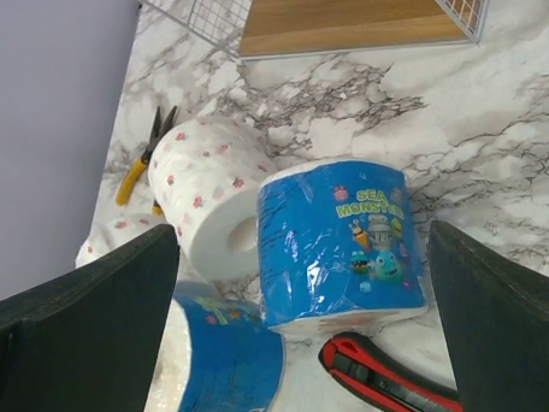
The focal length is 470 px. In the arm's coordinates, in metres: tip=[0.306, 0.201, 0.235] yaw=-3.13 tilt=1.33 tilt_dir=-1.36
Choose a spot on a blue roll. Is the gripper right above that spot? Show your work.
Blue roll: at (338, 254)
Spot straight below the gripper: (525, 300)
Offset right in the image ≈ -0.075 m
Offset up in the image ≈ 0.025 m
Image right, in the arm's axes = (cos(yaw), sin(yaw)) = (cos(-3.13), sin(-3.13)) = (-1.000, -0.012)
Image up, in the arm's axes = (-sin(yaw), cos(yaw)) = (0.012, -1.000)
Move = offset right × image right + offset up × image up = -0.075 × (-1.000, -0.012) + 0.025 × (0.012, -1.000) = (0.075, -0.024) m
Goal = tip + move = (0.306, 0.201) + (0.075, -0.024) = (0.381, 0.177) m
Distance to move = √(0.075² + (-0.024)²) = 0.079 m
Lined up (within 0.02 m)? 0.079 ≥ 0.02, so no
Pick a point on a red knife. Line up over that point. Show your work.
Red knife: at (369, 374)
Spot straight below the gripper: (525, 300)
Offset right in the image ≈ -0.114 m
Offset up in the image ≈ -0.044 m
Image right, in the arm's axes = (cos(yaw), sin(yaw)) = (cos(-3.13), sin(-3.13)) = (-1.000, -0.012)
Image up, in the arm's axes = (-sin(yaw), cos(yaw)) = (0.012, -1.000)
Move = offset right × image right + offset up × image up = -0.114 × (-1.000, -0.012) + (-0.044) × (0.012, -1.000) = (0.113, 0.045) m
Goal = tip + move = (0.306, 0.201) + (0.113, 0.045) = (0.419, 0.246) m
Distance to move = √(0.113² + 0.045²) = 0.122 m
Lined up before the move (within 0.02 m)? 0.122 ≥ 0.02, so no
